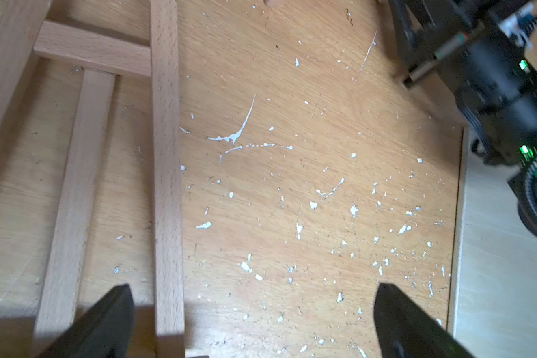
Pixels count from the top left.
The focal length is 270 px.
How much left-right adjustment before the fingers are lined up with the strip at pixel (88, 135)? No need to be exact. left by 103 mm
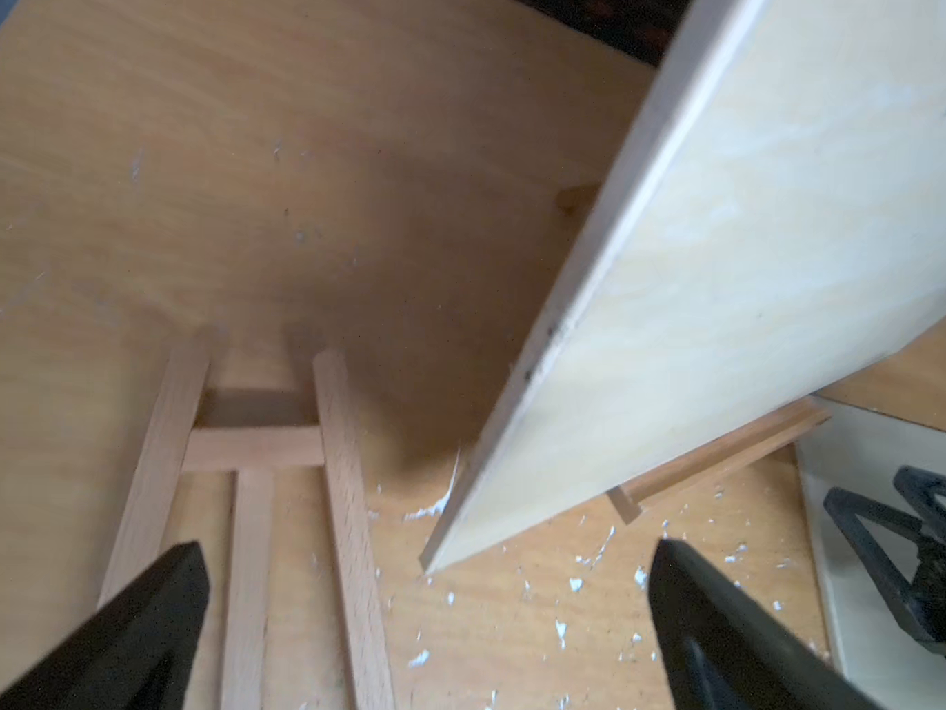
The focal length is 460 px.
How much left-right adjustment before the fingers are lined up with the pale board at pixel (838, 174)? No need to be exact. right by 93 mm
